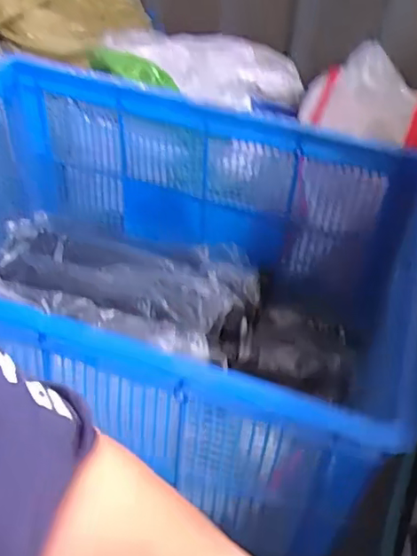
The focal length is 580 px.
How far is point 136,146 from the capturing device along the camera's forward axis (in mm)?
1092

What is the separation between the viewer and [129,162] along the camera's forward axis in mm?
1119

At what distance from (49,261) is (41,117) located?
26.8cm

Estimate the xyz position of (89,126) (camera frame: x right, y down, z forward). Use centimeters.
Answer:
(-22.0, -28.2, 108.3)

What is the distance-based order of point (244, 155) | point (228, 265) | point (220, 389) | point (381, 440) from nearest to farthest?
point (381, 440)
point (220, 389)
point (244, 155)
point (228, 265)

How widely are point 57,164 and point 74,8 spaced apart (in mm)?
543

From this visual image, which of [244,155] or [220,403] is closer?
[220,403]

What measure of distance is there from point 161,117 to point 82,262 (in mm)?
314

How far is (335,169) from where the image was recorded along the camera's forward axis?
94.6 cm

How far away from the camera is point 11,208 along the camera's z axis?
1.172 meters

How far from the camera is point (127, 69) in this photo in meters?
1.073

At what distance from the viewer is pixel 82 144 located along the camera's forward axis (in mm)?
1110

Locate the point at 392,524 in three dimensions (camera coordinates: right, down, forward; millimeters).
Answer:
(217, 290, 669)

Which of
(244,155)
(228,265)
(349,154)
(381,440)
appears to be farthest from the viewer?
(228,265)

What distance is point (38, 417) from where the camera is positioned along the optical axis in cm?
31.2

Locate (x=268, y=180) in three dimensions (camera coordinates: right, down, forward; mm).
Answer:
(107, -174, 1026)

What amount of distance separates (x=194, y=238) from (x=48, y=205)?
30.8 centimetres

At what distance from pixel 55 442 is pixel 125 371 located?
0.292 m

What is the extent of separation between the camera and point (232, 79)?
46.18 inches

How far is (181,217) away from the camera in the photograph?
1155 millimetres

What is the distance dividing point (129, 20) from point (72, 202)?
0.548m

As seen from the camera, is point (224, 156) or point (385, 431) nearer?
point (385, 431)

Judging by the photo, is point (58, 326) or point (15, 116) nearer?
point (58, 326)
